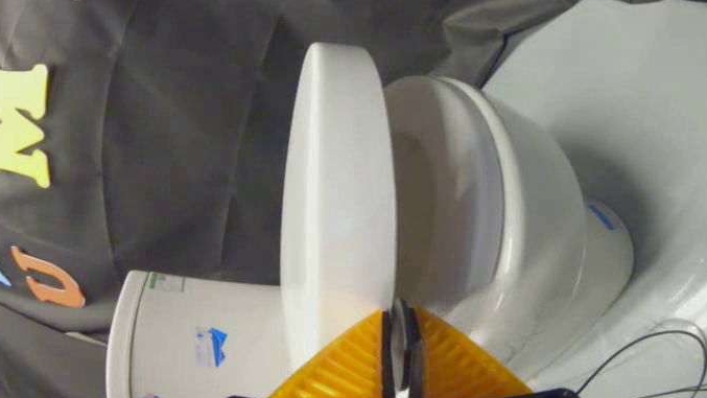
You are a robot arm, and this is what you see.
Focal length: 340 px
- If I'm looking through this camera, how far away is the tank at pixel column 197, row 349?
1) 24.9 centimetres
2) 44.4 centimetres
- 2) 44.4 centimetres
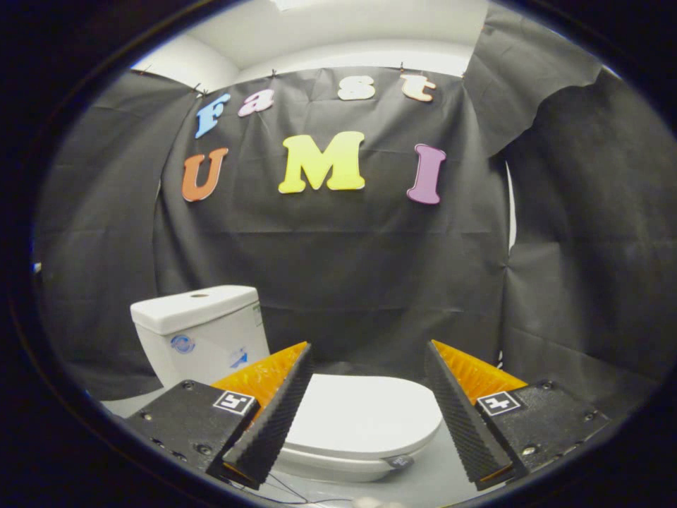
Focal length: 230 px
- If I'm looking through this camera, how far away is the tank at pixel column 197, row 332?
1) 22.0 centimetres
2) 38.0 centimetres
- 2) 38.0 centimetres
